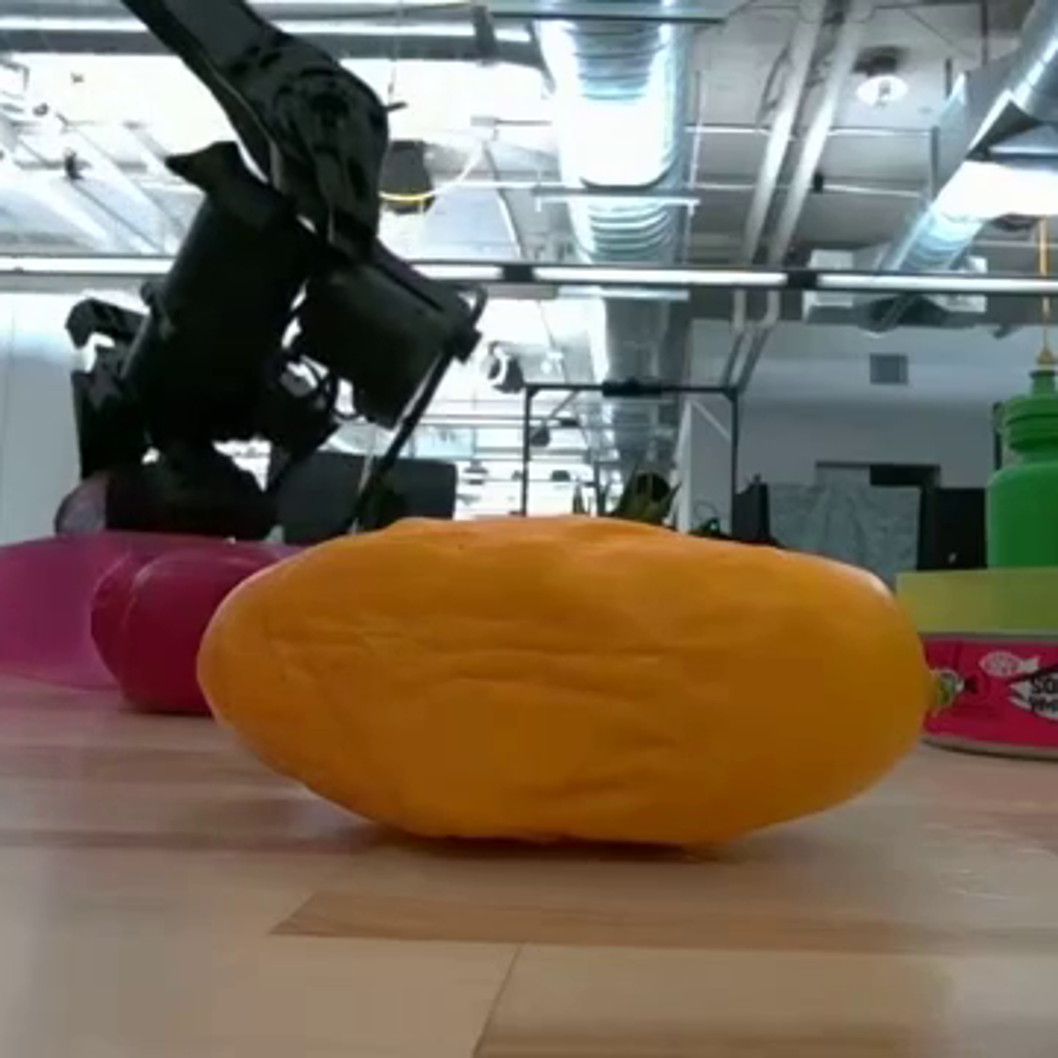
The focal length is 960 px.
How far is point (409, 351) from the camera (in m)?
0.458
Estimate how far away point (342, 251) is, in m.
0.479
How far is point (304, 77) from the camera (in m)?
0.454
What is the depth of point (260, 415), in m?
0.496
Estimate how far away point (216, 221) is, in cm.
43.6
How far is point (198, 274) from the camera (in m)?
0.444
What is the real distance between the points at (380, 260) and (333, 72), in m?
0.089
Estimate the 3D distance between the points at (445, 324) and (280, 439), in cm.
12.1
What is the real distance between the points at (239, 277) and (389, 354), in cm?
7.5
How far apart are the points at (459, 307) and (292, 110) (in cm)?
11.5
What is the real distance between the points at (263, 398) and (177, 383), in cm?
4.2
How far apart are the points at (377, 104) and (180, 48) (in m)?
0.100
